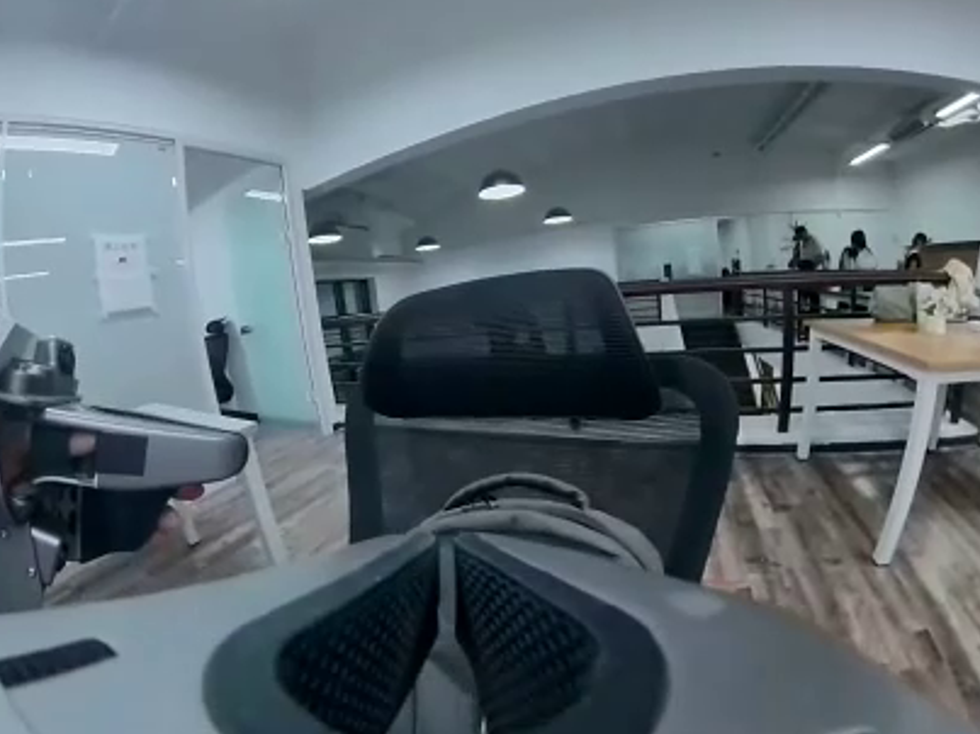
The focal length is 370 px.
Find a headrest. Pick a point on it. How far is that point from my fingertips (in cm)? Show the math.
Where the fingertips would meet: at (416, 537), depth: about 10.7 cm
Headrest: at (528, 343), depth: about 39.9 cm
Ahead = object depth - fingertip depth = 39.9 - 10.7 = 29.2 cm
Right of the fingertips: about 10.5 cm
Down from the fingertips: about -7.6 cm
Total distance = sqrt(ahead^2 + right^2 + down^2) = sqrt(29.2^2 + 10.5^2 + (-7.6)^2) = 31.9 cm
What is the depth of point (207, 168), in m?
2.314
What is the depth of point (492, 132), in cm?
227.7
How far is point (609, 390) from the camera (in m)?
0.357
